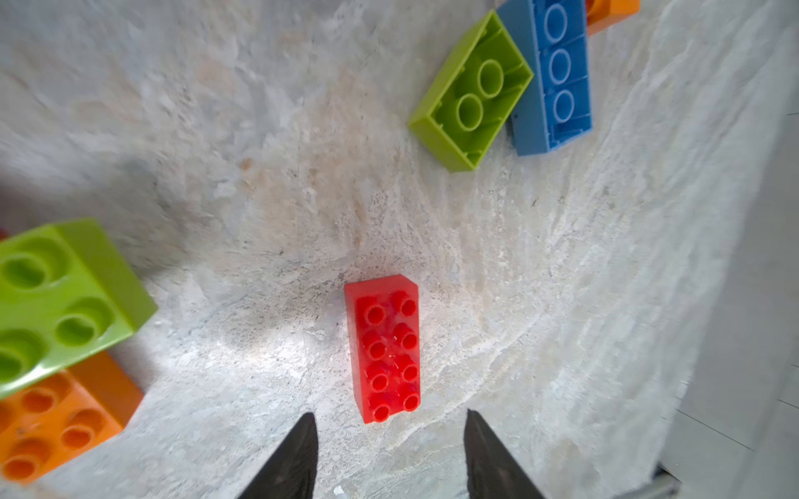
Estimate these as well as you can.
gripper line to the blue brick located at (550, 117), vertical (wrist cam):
8.7 cm up
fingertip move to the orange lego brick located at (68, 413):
10.9 cm left, 0.4 cm up, 0.0 cm forward
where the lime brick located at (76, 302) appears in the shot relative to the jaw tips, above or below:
above
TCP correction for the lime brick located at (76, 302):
8.1 cm left, 4.7 cm up
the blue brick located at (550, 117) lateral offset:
7.9 cm right
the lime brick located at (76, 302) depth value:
7.2 cm
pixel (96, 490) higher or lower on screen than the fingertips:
lower
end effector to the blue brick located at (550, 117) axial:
9.2 cm
